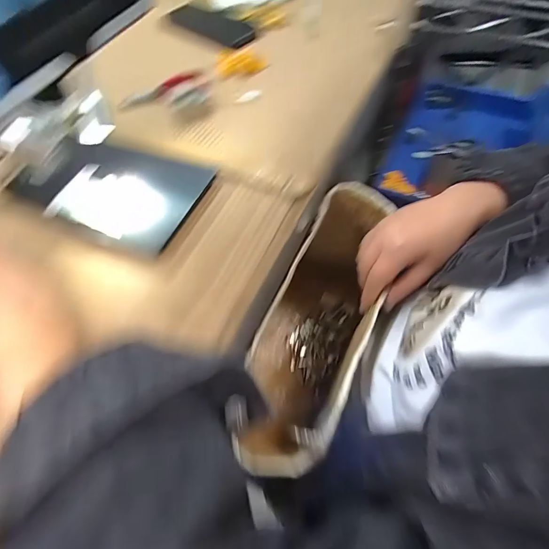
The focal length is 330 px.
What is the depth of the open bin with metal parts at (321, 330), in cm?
41.1
